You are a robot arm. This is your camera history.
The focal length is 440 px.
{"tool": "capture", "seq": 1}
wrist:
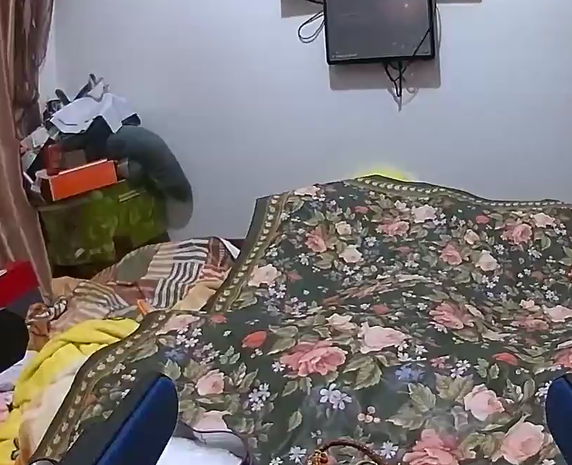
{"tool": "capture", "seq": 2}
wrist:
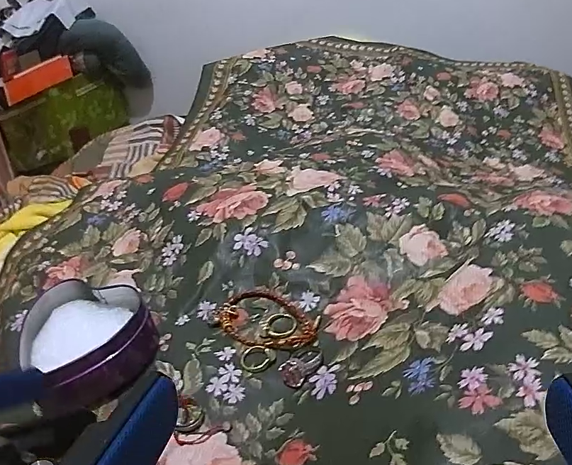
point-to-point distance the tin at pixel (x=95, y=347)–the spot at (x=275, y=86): 2.1 feet
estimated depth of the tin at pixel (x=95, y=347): 0.8 feet
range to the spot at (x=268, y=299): 1.0 feet
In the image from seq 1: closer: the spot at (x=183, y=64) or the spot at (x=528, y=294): the spot at (x=528, y=294)
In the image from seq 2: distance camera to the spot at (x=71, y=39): 4.8 feet
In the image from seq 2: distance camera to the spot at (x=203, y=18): 5.3 feet
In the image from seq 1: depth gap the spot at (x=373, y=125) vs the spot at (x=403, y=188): 2.1 feet
